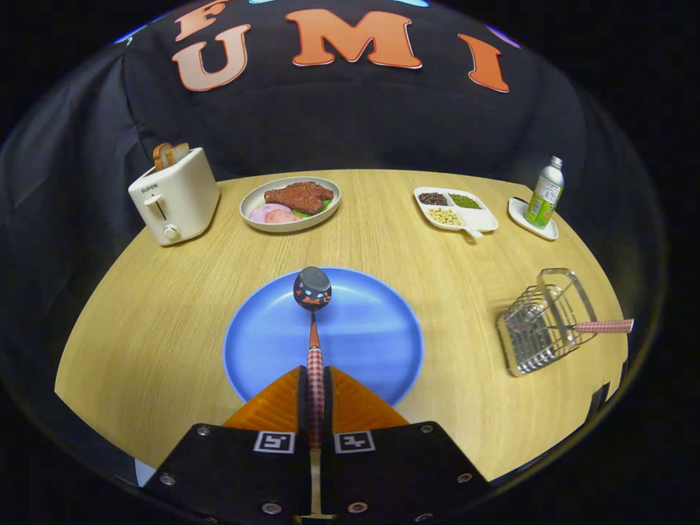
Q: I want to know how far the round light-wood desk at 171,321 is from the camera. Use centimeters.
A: 24.7 cm
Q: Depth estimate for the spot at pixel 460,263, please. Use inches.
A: 13.4 in
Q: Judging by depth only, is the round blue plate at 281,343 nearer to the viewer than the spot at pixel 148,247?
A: yes
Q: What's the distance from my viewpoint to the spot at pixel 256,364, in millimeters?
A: 213 mm
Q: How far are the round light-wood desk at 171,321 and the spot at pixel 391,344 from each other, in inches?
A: 11.2 in
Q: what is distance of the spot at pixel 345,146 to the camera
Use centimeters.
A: 63.7 cm
